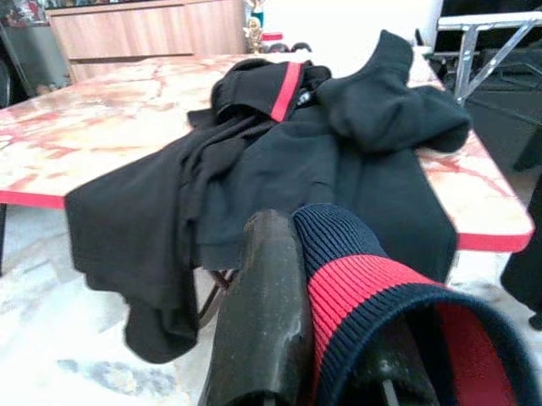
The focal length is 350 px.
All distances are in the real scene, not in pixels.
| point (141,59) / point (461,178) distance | 1.21 m |
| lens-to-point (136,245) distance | 0.30 m |
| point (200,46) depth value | 1.17 m |
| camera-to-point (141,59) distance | 1.21 m |
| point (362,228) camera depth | 0.08 m |
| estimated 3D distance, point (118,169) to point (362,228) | 0.32 m |
